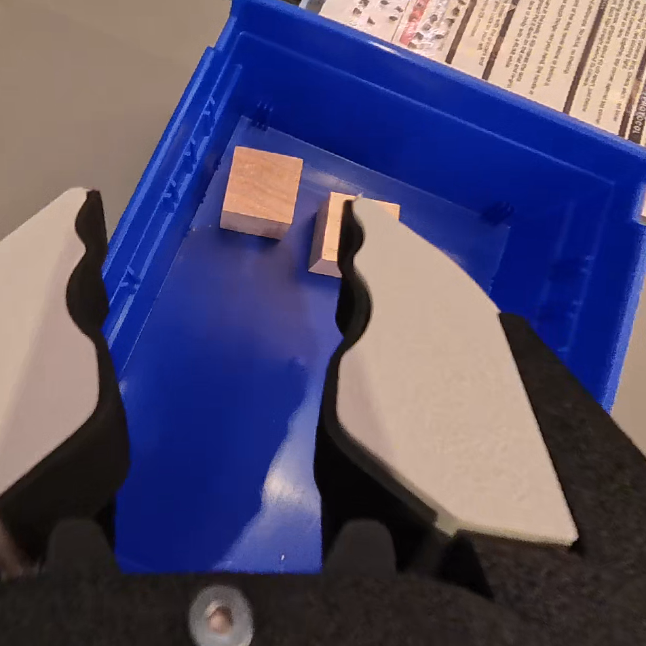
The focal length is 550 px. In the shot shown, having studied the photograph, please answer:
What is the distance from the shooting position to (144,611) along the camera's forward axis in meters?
0.052

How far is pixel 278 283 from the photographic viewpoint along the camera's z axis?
1.073ft

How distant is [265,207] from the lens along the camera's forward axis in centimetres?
28.9

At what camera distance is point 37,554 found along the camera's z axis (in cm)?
6.7

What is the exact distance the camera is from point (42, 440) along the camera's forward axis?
0.066 m

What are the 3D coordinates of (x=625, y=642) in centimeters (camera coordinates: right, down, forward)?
(2.7, 2.9, 6.3)

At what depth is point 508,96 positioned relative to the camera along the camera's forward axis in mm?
257

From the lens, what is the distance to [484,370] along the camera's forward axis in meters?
0.087

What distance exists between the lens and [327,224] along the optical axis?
0.972 ft

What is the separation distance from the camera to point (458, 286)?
102mm

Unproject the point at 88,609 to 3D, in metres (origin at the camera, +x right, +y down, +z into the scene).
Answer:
(-0.022, 0.025, 0.051)

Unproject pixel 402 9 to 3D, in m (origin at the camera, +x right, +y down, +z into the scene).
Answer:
(0.052, -0.217, 0.360)
